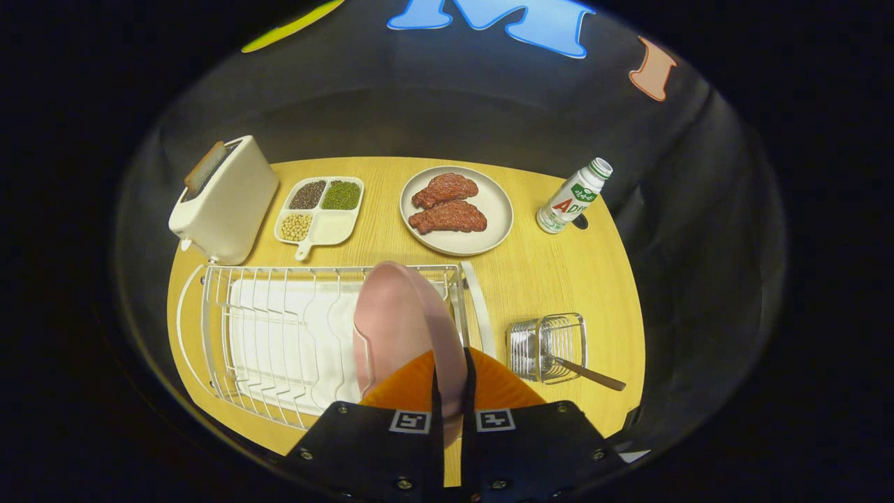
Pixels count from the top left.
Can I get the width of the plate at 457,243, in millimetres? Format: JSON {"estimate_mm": 207}
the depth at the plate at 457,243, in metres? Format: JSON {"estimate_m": 0.366}
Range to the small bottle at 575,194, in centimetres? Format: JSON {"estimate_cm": 31.4}
